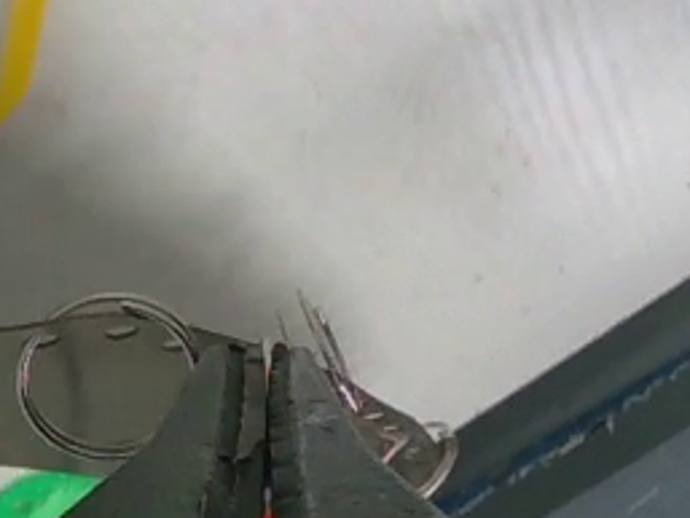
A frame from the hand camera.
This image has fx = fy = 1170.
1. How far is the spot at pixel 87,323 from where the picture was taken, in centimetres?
Depth: 18.4 cm.
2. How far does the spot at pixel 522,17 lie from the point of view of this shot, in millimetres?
The depth is 185 mm.
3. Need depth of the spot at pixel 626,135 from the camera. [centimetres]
It's 22.9 cm away.
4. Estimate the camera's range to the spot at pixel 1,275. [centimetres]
About 17.2 cm.
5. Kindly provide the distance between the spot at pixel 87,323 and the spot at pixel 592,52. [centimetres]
Around 9.6 cm, point to point.
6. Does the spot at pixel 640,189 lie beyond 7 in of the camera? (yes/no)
yes
